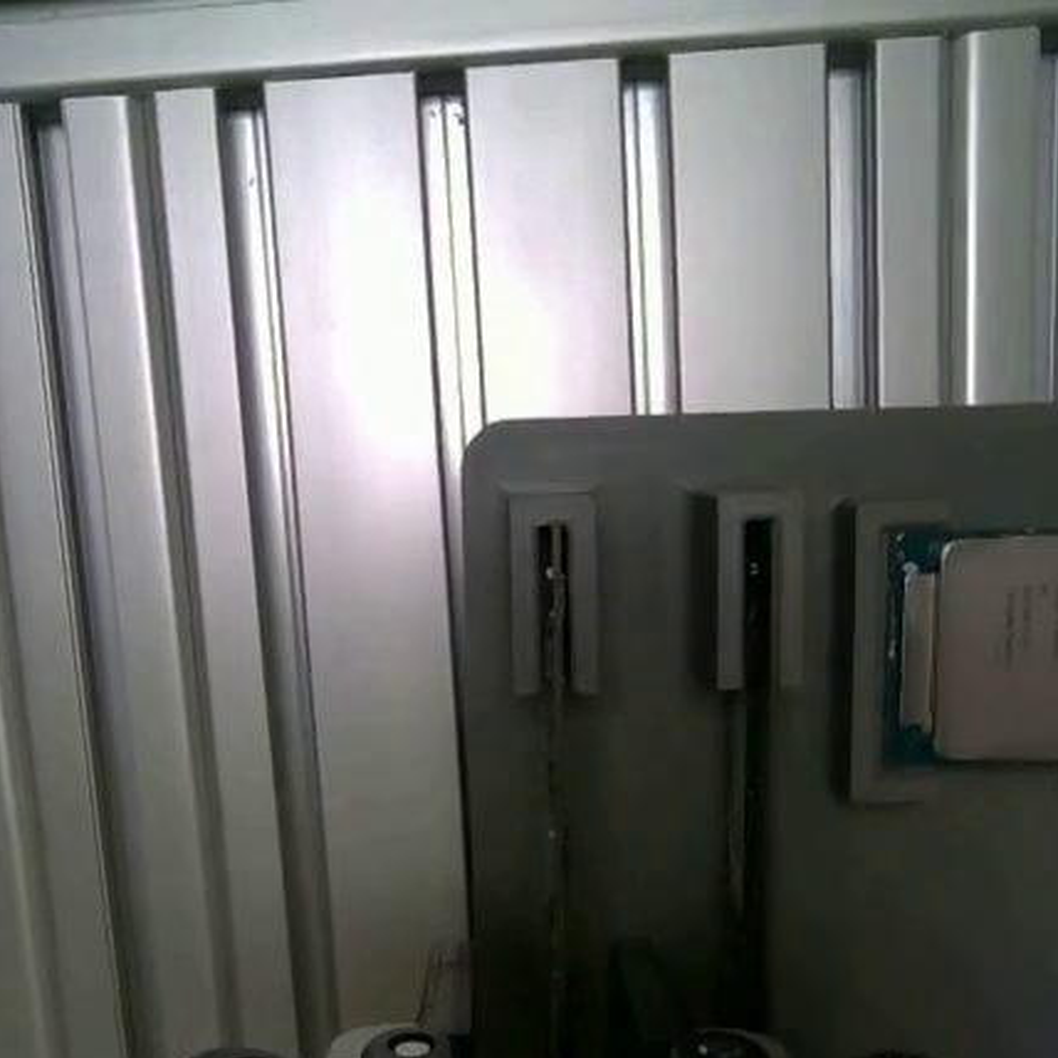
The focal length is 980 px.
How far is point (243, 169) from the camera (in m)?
0.194
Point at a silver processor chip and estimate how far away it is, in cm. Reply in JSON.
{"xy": [1039, 611], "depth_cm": 17.7}
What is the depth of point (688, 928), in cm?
20.0
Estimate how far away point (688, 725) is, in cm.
19.5
